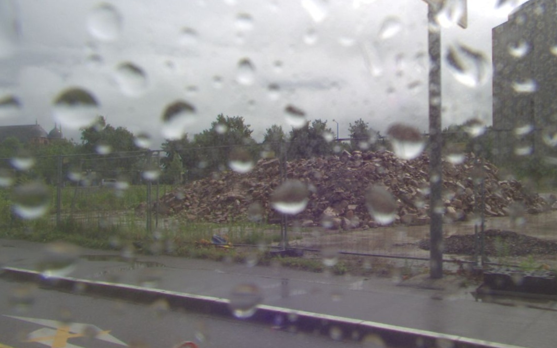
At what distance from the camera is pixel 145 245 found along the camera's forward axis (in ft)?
35.0

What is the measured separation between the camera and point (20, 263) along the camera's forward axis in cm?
996

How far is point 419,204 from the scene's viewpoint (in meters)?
15.2

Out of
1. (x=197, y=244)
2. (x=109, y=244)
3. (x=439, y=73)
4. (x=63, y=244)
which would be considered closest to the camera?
(x=439, y=73)

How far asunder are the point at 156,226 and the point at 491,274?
7125 mm

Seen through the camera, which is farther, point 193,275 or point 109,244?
point 109,244

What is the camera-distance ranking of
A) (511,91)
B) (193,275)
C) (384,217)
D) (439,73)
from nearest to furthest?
(439,73) < (193,275) < (384,217) < (511,91)

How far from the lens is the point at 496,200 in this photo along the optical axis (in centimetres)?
1737

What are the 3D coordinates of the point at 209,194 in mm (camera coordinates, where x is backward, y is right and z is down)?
(-22147, -2865, 835)

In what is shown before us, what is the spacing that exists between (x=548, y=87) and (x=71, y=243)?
68.3 metres

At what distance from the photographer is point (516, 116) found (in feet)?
238

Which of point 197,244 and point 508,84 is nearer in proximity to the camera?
point 197,244

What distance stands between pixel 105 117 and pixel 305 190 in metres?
65.9

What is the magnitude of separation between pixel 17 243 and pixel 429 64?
10.8m

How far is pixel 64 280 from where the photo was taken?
837cm

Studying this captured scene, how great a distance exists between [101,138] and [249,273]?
70.7 meters

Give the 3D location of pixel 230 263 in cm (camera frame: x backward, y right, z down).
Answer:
(-915, -83, 153)

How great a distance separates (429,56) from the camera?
6.57 meters

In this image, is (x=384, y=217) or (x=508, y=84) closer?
(x=384, y=217)

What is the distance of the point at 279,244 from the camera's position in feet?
36.6

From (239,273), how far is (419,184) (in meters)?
10.2

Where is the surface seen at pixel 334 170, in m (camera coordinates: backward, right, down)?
(-16.93, 1.88, -0.10)

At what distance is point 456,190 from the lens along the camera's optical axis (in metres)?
17.3
